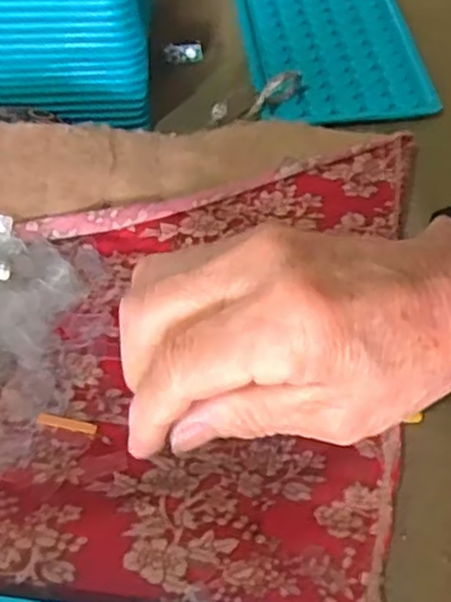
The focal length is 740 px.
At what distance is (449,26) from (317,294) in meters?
0.306

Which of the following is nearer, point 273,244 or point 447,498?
point 273,244

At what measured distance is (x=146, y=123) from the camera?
0.377m

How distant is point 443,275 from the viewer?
0.227 m

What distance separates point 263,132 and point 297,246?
0.145m

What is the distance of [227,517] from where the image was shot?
0.257 m

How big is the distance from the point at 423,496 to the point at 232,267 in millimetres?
117

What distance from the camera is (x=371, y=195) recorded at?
0.333 metres

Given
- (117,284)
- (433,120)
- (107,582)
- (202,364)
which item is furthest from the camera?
(433,120)

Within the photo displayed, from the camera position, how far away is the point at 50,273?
1.036ft

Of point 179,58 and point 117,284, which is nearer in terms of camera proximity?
point 117,284

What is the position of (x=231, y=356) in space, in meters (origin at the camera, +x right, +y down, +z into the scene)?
(0.002, 0.016, 0.210)

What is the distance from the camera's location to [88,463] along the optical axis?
27.0 centimetres

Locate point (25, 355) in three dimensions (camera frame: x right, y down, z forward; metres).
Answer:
(-0.079, 0.021, 0.294)

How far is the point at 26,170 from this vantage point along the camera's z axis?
12.47 inches

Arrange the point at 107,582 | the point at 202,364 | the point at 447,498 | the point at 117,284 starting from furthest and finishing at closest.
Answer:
the point at 117,284, the point at 447,498, the point at 107,582, the point at 202,364

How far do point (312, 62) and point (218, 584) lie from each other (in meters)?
0.287

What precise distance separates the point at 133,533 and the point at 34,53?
0.730 ft

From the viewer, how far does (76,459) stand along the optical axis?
27.1 centimetres

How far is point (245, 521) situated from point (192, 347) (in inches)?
3.00

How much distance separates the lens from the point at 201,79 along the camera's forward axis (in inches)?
16.37

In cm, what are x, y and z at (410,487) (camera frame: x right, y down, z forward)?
(6.9, 6.9, 27.0)

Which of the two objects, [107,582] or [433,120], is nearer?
[107,582]
